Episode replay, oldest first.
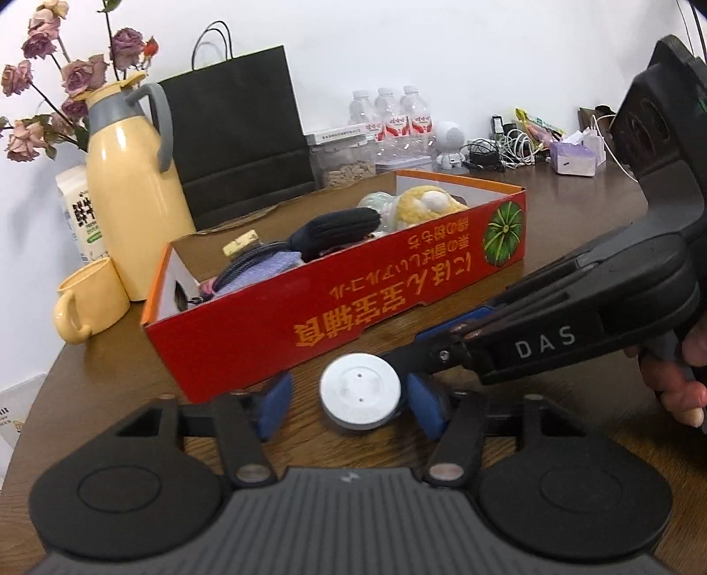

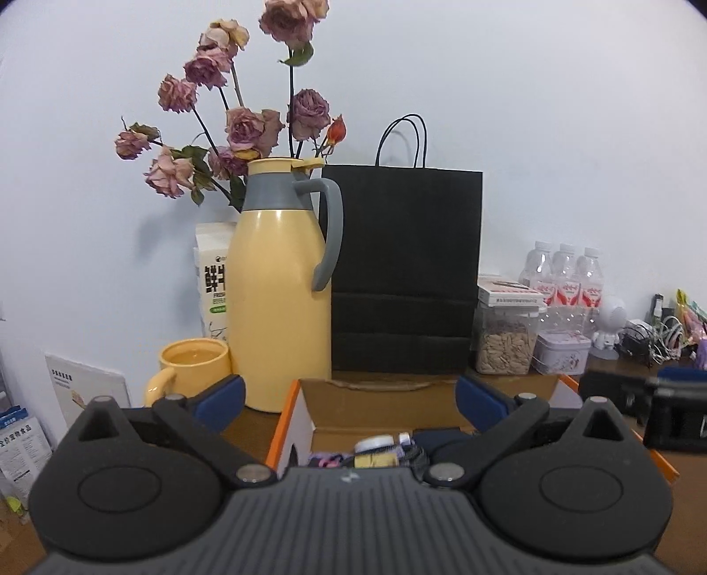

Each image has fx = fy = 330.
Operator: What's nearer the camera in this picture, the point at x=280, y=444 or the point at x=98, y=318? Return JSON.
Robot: {"answer": "point at x=280, y=444"}
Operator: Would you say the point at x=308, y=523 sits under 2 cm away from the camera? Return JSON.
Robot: {"answer": false}
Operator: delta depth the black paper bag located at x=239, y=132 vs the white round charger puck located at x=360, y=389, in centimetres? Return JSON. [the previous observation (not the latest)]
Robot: {"answer_cm": 34.1}
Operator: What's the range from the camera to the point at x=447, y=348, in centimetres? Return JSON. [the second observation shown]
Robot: {"answer_cm": 51.6}
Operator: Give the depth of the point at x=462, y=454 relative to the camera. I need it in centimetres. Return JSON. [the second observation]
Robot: {"answer_cm": 6.5}
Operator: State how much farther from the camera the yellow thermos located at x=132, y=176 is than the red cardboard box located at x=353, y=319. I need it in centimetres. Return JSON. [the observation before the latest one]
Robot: {"answer_cm": 10.6}
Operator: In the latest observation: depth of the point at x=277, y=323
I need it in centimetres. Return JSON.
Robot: {"answer_cm": 37.7}
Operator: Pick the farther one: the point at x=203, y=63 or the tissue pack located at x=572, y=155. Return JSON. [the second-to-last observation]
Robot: {"answer": "tissue pack located at x=572, y=155"}
